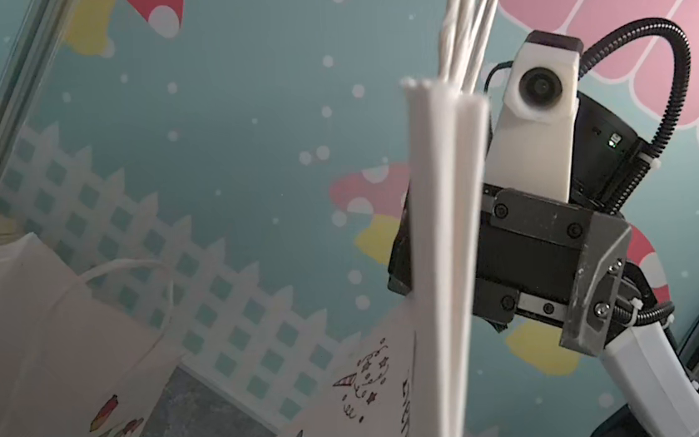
Find out if the spot at pixel (91,389) is farther than 300 millimetres from the camera
Answer yes or no.
Yes.
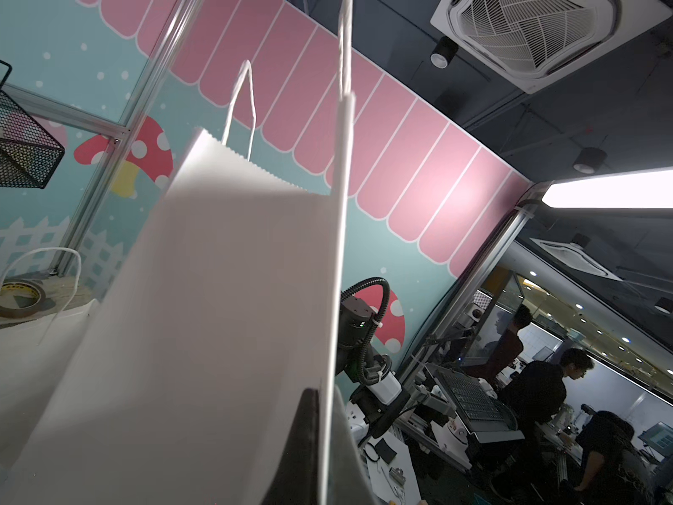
Find out if the spot at pixel (218,44) is farther than 300 millimetres from the camera
Answer yes or no.
Yes.
